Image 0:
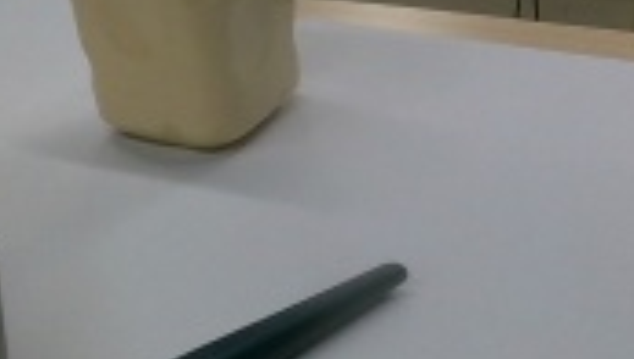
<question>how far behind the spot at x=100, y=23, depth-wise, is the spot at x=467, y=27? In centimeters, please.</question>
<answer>19.4cm</answer>
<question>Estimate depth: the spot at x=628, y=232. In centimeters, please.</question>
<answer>28.9cm</answer>
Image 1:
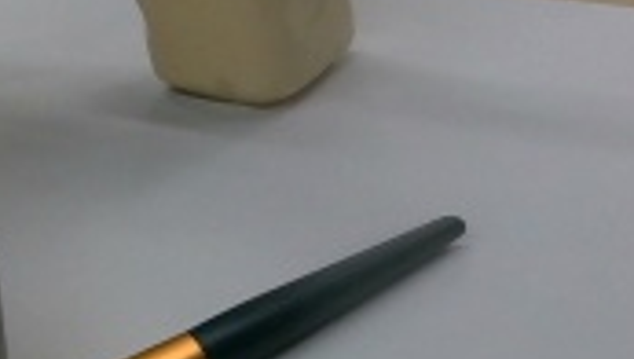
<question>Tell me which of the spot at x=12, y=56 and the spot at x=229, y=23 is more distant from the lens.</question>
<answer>the spot at x=12, y=56</answer>
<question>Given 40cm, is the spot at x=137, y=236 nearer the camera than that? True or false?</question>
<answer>true</answer>
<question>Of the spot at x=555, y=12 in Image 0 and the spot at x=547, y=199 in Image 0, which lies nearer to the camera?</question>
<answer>the spot at x=547, y=199 in Image 0</answer>
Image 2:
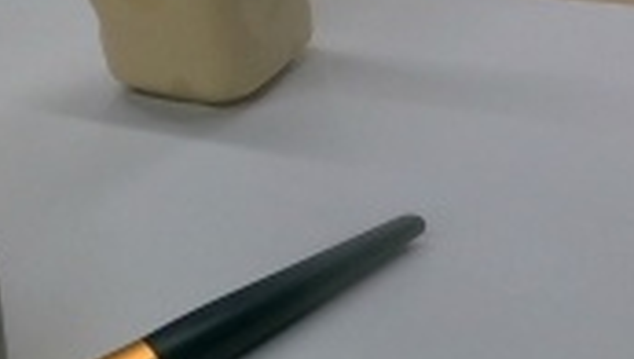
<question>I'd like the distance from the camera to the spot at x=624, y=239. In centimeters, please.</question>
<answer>25.4cm</answer>
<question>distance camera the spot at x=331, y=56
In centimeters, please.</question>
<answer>39.5cm</answer>
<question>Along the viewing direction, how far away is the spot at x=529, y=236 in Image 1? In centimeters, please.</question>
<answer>26.5cm</answer>
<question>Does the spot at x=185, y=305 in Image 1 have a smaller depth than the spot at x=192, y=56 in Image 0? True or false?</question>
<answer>true</answer>
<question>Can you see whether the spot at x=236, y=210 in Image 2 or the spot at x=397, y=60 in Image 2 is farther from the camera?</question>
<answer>the spot at x=397, y=60 in Image 2</answer>
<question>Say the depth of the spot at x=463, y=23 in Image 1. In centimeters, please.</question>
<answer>42.5cm</answer>
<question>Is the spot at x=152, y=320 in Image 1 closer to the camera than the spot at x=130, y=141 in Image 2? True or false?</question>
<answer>true</answer>
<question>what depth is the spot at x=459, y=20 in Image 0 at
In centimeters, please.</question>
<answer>55.8cm</answer>
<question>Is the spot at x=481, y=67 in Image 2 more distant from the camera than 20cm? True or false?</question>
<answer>true</answer>
